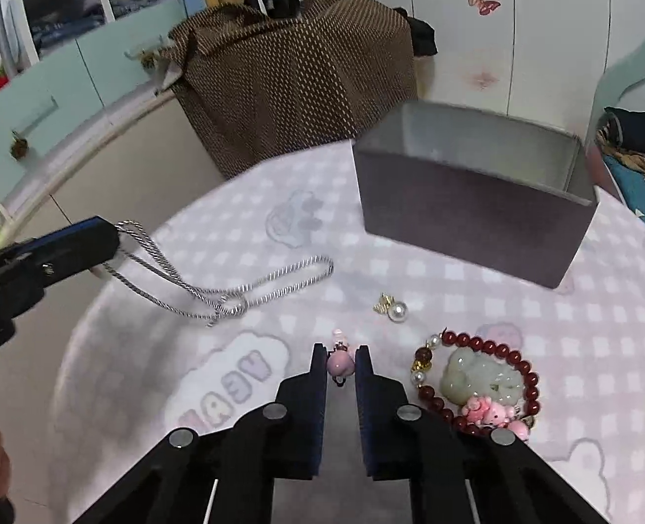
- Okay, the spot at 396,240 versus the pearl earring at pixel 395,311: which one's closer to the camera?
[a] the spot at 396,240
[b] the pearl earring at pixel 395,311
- [b] the pearl earring at pixel 395,311
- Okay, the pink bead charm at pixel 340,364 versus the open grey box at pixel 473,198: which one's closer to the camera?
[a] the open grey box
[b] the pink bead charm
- [b] the pink bead charm
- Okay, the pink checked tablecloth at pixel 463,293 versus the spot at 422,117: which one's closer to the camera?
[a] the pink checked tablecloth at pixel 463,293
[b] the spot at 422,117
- [a] the pink checked tablecloth at pixel 463,293
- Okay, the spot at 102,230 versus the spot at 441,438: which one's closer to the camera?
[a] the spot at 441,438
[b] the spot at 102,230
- [a] the spot at 441,438
